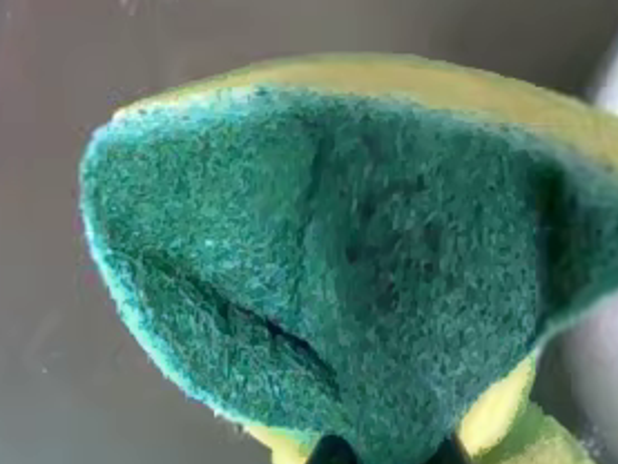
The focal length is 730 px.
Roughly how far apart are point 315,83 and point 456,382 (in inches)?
1.68

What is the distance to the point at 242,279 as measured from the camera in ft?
0.33

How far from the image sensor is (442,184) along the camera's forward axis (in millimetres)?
92

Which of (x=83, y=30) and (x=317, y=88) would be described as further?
(x=83, y=30)

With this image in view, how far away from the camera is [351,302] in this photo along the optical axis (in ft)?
0.30

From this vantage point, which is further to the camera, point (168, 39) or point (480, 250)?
point (168, 39)

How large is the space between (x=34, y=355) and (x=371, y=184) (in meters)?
0.13

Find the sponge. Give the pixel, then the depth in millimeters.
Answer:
(373, 293), 91 millimeters

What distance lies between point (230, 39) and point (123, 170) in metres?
0.09

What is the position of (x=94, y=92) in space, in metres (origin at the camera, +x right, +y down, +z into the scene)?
(-0.051, -0.034, 0.180)

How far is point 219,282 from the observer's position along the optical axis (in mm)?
103

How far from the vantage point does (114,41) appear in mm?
177

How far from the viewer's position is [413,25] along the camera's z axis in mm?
184

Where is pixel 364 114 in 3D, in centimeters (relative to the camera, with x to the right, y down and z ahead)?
(0.8, -1.5, 9.5)

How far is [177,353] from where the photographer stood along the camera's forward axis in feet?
0.34

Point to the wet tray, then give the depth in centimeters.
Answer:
(14,248), 18.8 centimeters

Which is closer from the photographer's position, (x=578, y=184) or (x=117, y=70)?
(x=578, y=184)

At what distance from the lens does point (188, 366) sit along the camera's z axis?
104 millimetres

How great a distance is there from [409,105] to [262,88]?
2.0 cm
